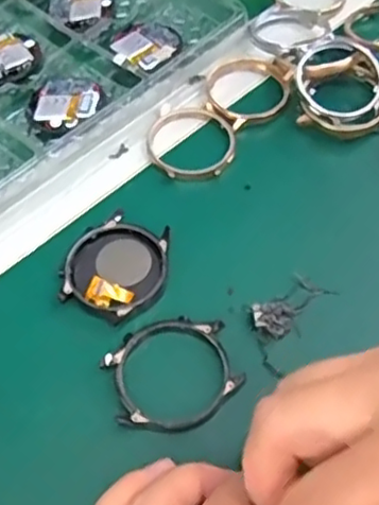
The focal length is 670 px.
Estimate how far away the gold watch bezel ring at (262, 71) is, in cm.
36.5
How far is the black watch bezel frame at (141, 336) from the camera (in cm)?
27.6
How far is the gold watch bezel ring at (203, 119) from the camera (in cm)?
34.7
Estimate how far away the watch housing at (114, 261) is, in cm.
30.2
